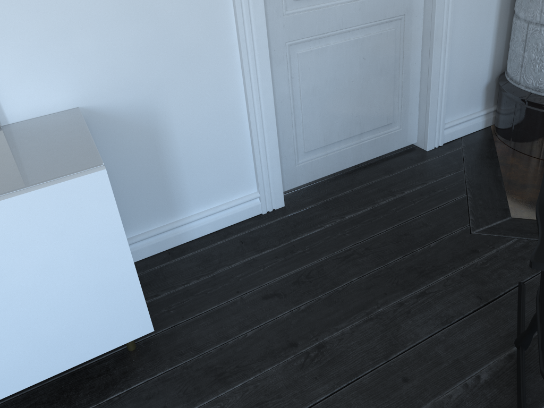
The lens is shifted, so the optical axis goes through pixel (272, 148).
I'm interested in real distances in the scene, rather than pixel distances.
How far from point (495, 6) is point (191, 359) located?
228 centimetres

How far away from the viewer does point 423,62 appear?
2465mm

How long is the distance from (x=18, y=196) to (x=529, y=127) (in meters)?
2.36

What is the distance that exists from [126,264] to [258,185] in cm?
89

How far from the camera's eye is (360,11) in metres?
2.18

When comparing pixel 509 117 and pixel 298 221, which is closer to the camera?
pixel 298 221

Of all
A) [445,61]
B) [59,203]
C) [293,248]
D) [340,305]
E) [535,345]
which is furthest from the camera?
[445,61]

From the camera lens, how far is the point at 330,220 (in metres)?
2.16

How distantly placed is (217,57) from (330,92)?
0.65 meters

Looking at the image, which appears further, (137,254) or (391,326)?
(137,254)

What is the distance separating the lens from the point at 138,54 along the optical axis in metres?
1.73

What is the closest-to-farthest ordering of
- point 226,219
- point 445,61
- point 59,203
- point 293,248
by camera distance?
point 59,203
point 293,248
point 226,219
point 445,61

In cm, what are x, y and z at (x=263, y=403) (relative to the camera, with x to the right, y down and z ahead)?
(-3, 76, 139)

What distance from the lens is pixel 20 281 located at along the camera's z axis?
1250 millimetres

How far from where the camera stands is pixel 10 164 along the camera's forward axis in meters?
8.22

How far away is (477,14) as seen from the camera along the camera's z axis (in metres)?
2.47

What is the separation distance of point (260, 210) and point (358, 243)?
1.65 ft

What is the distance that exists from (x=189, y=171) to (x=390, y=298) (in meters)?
0.95

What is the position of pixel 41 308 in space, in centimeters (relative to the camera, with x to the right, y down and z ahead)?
(-64, 45, 131)

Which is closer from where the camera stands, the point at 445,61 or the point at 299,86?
the point at 299,86

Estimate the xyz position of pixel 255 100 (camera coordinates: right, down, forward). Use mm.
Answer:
(-72, -204, 2004)

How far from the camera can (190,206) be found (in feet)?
6.82

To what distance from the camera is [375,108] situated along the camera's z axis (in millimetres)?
2450
